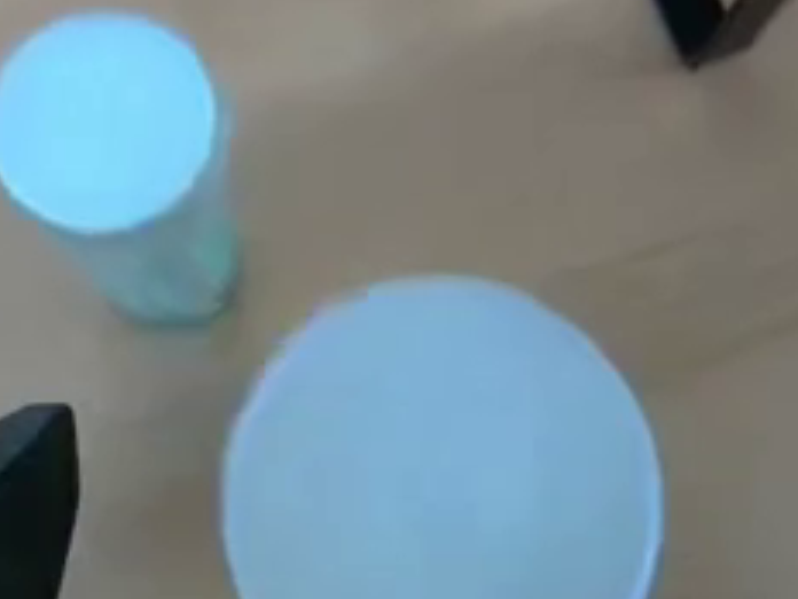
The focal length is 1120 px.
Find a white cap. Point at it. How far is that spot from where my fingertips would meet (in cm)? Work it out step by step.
Where the fingertips would meet: pixel (478, 466), depth ≈ 11.0 cm
White cap: pixel (104, 118), depth ≈ 13.3 cm
Ahead = object depth − fingertip depth = 13.3 − 11.0 = 2.3 cm
Right of the fingertips ≈ -4.2 cm
Down from the fingertips ≈ -3.7 cm
Distance = √(ahead² + right² + down²) = √(2.3² + (-4.2)² + (-3.7)²) = 6.1 cm
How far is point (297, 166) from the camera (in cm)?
20.2
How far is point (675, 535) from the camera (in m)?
0.19
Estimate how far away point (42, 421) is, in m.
0.10
